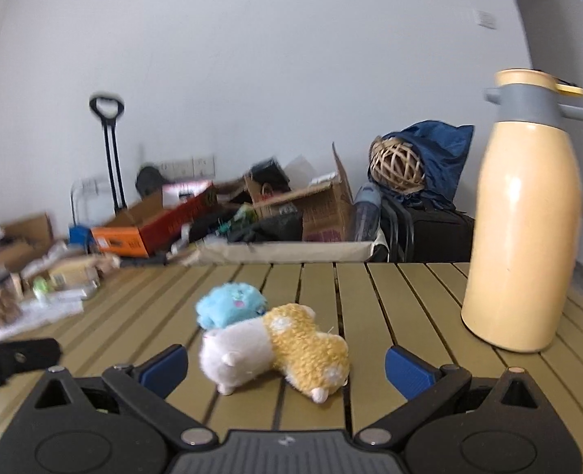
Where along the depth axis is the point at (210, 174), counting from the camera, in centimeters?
about 115.3 cm
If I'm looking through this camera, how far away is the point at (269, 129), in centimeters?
about 109.0 cm
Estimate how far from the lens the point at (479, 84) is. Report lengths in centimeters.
about 94.1 cm
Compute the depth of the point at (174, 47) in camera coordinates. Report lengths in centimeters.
about 102.1 cm
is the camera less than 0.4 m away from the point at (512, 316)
yes
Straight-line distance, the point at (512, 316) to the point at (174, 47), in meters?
about 1.375 m
